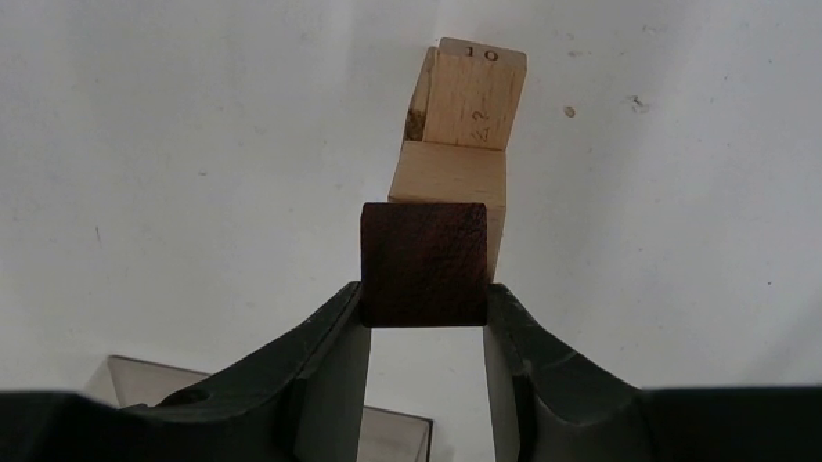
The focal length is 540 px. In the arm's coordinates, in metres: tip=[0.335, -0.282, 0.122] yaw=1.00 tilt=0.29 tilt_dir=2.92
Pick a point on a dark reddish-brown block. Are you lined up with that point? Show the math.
Dark reddish-brown block: at (422, 251)
Going straight down, the gripper lands at: (458, 133)
Gap right in the picture ≈ 0.002 m
Gap up in the picture ≈ 0.024 m, after correcting for the viewing angle (in raw pixels, the point is below the landing spot)
Picture right, in the arm's axes = (cos(yaw), sin(yaw)) = (cos(1.00), sin(1.00)) = (0.540, 0.841)
Picture up, in the arm's axes = (-sin(yaw), cos(yaw)) = (-0.841, 0.540)
Move = gap right * picture right + gap up * picture up = 0.002 * (0.540, 0.841) + 0.024 * (-0.841, 0.540) = (-0.019, 0.015) m
Target = tip + move = (0.335, -0.282) + (-0.019, 0.015) = (0.316, -0.267) m
Length of the move = sqrt((-0.019)^2 + 0.015^2) = 0.024 m
Lined up (within 0.02 m)? 0.024 >= 0.02, so no
